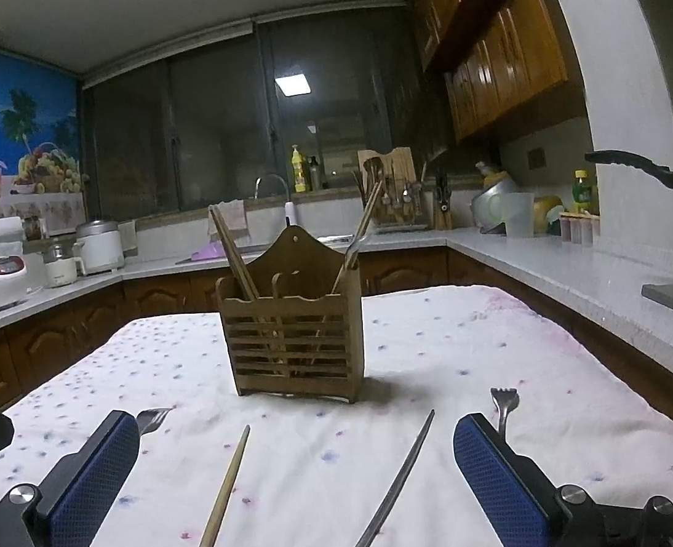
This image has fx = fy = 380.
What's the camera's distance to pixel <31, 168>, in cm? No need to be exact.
About 163 cm.

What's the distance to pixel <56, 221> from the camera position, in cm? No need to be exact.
About 185 cm.

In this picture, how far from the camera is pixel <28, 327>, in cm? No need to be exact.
About 95 cm.

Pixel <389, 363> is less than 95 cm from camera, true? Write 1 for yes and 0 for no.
1

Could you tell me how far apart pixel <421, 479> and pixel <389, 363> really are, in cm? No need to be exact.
About 22 cm.

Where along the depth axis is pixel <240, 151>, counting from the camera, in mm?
About 2134 mm.

